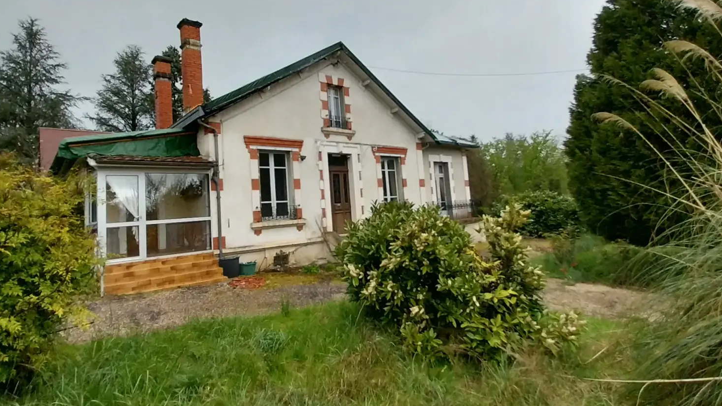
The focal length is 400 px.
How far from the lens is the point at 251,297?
657 cm

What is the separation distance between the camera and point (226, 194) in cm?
896

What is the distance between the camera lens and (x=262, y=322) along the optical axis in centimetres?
448

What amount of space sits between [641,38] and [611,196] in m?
2.42

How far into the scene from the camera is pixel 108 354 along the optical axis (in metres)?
3.12

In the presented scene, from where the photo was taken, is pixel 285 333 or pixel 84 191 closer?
pixel 84 191

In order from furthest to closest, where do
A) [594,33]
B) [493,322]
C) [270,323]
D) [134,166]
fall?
[134,166] > [594,33] > [270,323] > [493,322]

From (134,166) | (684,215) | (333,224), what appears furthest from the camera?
(333,224)

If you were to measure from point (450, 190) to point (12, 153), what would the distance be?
13656mm

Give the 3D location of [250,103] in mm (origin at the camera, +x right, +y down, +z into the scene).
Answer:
(-2679, -2427, 9446)

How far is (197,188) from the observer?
903 centimetres

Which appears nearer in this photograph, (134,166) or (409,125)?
(134,166)

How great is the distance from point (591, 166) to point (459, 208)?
8398 mm

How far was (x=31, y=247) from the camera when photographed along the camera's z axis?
2.43 metres

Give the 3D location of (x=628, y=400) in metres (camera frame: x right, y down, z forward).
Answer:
(1.68, 1.24, 2.60)

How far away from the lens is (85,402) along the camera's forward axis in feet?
7.77

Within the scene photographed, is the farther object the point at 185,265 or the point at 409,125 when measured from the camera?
the point at 409,125

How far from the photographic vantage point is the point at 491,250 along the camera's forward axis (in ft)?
12.1

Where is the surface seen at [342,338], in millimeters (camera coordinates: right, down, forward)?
(-176, 1218, 3662)

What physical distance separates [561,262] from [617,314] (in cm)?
354

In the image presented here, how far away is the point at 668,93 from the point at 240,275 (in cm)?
815

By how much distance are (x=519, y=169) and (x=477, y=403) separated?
811 inches

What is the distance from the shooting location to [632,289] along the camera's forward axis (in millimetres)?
6027
